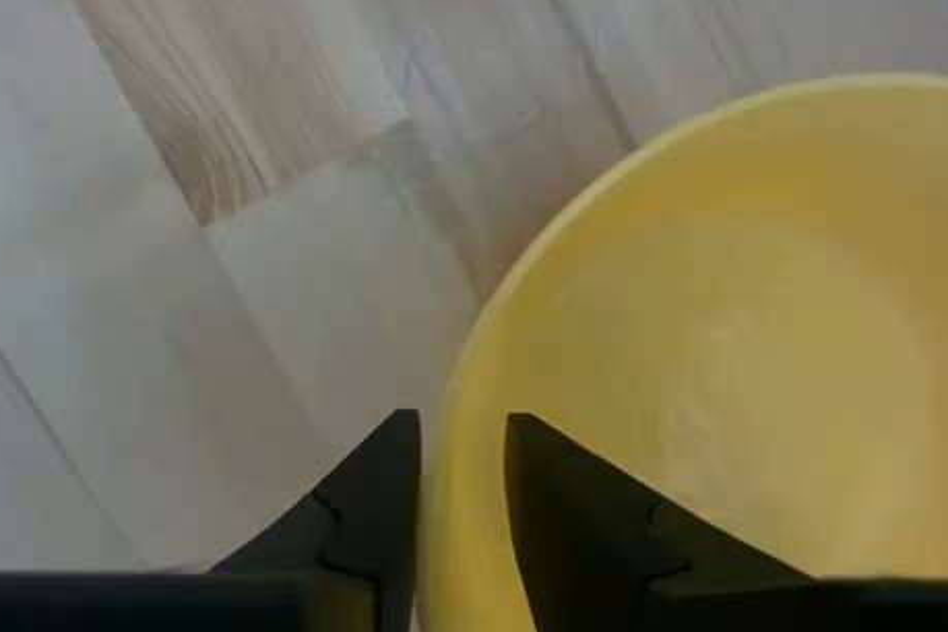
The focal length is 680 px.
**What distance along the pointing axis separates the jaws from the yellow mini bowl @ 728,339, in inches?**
The yellow mini bowl @ 728,339 is 1.1 inches ahead.

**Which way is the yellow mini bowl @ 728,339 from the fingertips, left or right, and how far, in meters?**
For the yellow mini bowl @ 728,339: 0.053 meters to the right.

